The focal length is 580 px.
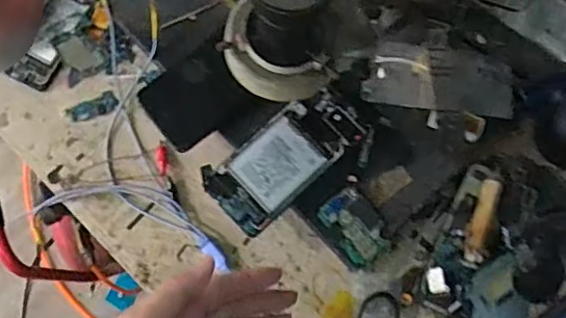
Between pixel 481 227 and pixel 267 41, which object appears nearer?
pixel 267 41

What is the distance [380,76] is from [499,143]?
0.487 feet

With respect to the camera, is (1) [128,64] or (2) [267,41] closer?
(2) [267,41]

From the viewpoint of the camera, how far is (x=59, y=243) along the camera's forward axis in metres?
1.014

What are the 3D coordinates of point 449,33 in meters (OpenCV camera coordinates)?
(0.178, -0.134, 0.621)

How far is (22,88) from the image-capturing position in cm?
60.7

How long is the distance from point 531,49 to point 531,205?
17.1 centimetres

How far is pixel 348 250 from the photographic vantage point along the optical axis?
557 millimetres

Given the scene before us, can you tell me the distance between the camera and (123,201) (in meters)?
0.580

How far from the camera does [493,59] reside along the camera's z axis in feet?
2.026

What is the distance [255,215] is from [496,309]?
0.783 feet

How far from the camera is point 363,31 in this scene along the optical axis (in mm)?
477

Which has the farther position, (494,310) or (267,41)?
(494,310)

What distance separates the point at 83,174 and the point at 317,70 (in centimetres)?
27.8

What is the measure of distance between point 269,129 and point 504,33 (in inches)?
10.97

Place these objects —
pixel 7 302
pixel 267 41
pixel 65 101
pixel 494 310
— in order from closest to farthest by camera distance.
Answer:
pixel 267 41
pixel 494 310
pixel 65 101
pixel 7 302

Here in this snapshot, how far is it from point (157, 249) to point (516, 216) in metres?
0.355

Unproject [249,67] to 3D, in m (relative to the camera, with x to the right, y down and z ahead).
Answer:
(-0.026, -0.072, 0.455)

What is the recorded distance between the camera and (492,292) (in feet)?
1.757

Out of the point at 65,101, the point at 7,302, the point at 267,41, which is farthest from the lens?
the point at 7,302

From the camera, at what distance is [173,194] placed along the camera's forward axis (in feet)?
1.920

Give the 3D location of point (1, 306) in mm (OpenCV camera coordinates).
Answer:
(-603, 315, 1247)

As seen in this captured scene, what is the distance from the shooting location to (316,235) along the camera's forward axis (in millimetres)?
580
